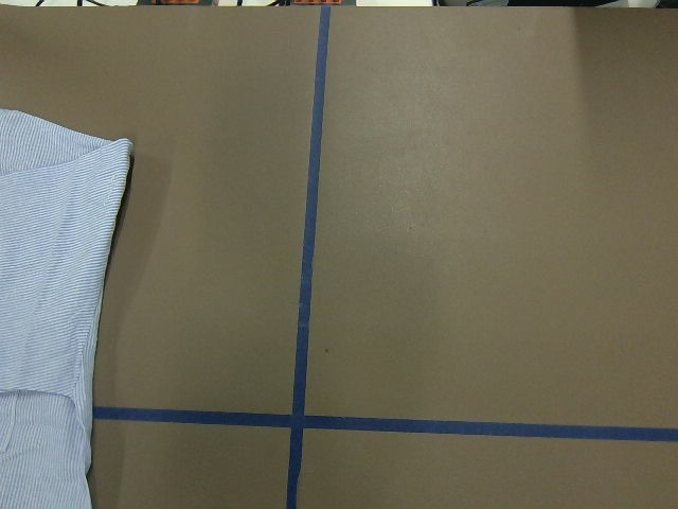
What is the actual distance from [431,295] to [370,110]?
18.4cm

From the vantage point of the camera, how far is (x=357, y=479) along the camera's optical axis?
1.261 ft

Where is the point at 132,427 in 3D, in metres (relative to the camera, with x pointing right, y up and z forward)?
(-0.170, -0.143, 0.400)

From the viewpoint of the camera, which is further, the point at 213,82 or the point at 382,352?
the point at 213,82

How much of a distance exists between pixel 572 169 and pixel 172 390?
1.310 feet

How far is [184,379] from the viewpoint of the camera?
409 millimetres

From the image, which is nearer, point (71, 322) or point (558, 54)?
point (71, 322)

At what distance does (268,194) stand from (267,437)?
0.209 meters

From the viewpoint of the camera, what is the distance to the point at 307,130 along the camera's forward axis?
0.462 metres

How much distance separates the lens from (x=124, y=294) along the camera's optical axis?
43.0cm

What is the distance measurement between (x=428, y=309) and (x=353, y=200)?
0.117m

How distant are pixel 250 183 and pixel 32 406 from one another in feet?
0.857

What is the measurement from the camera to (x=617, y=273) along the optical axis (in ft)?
1.370

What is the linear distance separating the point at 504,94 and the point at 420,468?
34.1cm

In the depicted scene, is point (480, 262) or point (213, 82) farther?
point (213, 82)

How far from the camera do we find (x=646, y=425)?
38.6 cm

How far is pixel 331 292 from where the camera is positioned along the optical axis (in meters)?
0.422

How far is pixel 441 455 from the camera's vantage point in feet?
1.268

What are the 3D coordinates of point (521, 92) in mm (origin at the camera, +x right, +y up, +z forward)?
(172, 151, 463)

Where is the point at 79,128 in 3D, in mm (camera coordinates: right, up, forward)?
(-252, 120, 473)

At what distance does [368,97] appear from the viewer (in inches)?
18.44
